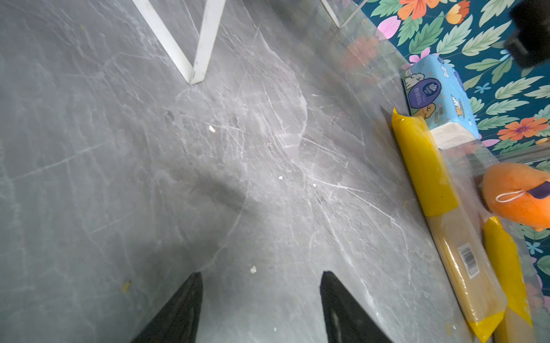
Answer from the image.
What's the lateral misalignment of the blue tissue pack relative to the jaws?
Right by 29.3 cm.
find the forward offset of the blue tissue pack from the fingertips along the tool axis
About 26.9 cm.
